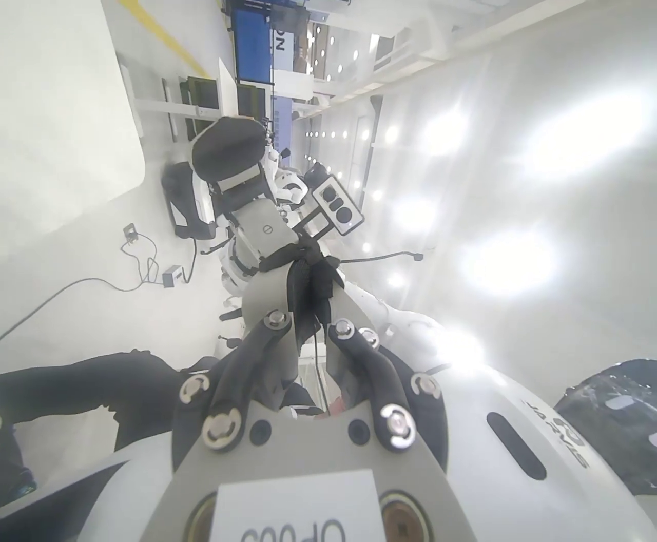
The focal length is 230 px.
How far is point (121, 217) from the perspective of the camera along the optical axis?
140.3 cm

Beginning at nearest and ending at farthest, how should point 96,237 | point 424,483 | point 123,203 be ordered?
point 424,483, point 96,237, point 123,203

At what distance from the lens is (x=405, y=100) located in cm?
489.7

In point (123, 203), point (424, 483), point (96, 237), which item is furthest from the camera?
point (123, 203)

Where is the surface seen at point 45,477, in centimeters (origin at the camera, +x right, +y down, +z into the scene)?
(-104.8, 80.7, 88.5)

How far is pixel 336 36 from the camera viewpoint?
5219 mm

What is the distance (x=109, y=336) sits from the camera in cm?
128.9

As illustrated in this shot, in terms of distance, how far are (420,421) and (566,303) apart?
4.42 m

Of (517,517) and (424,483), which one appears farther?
(517,517)

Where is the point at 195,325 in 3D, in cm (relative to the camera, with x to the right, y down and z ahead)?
(-138.2, 64.3, 262.9)

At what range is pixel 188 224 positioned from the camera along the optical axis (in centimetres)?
207.2

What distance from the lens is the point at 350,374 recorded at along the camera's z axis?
8.2 centimetres

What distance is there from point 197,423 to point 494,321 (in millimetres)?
4772

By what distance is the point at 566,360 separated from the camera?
3030mm

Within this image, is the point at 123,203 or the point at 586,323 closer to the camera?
the point at 123,203

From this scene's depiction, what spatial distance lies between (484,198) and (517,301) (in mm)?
1707

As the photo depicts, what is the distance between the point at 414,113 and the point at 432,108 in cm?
39.1

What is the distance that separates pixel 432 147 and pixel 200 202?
4.49 meters

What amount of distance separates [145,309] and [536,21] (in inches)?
236.17

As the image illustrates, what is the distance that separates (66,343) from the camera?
1025 millimetres

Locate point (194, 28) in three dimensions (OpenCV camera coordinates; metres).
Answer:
(-1.358, -2.679, 2.552)

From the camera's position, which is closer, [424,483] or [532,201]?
[424,483]

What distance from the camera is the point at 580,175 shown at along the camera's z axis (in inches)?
112.99
